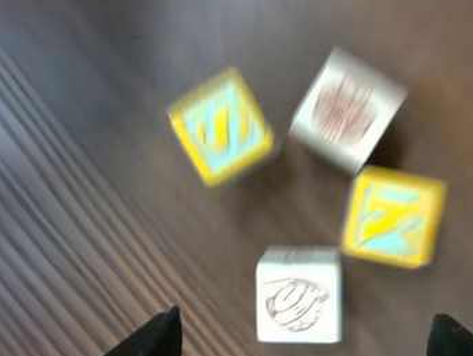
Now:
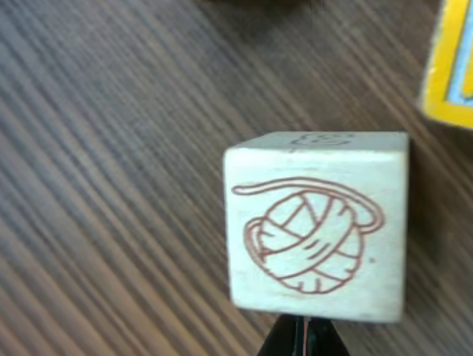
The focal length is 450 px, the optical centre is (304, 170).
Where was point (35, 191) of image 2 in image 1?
[113, 286]
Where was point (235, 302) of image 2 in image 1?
[259, 338]
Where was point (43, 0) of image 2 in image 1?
[133, 175]
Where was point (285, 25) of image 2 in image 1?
[274, 195]
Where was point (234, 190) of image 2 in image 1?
[261, 284]
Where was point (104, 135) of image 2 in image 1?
[165, 251]
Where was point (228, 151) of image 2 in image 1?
[259, 266]
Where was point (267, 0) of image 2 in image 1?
[265, 182]
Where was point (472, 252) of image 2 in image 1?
[371, 310]
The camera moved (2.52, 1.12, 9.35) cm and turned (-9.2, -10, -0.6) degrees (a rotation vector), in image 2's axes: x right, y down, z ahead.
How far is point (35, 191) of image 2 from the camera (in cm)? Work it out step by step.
Same point in image 1: (113, 286)
Lens distortion: small
Without the rotation = (113, 286) rotated by (9.2, 10, 0.6) degrees = (203, 206)
Shift in x = 203 - 35 = 168 px
Pixels from centre = 203 - 304 = -101 px
Depth = (focal length · move right - pixels from centre · move ahead) / shift = (450 · 2.52 - (-101) · 9.35) / 168 = (1134 - (-944.35)) / 168 = 2078.35 / 168 = 12.4 cm
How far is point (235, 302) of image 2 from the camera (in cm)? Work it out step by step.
Same point in image 1: (259, 338)
Lens distortion: small
Without the rotation = (259, 338) rotated by (9.2, 10, 0.6) degrees = (337, 259)
Shift in x = 337 - 235 = 102 px
Pixels from centre = 337 - 304 = 33 px
Depth = (focal length · move right - pixels from centre · move ahead) / shift = (450 · 2.52 - 33 · 9.35) / 102 = (1134 - 308.55) / 102 = 825.45 / 102 = 8.1 cm
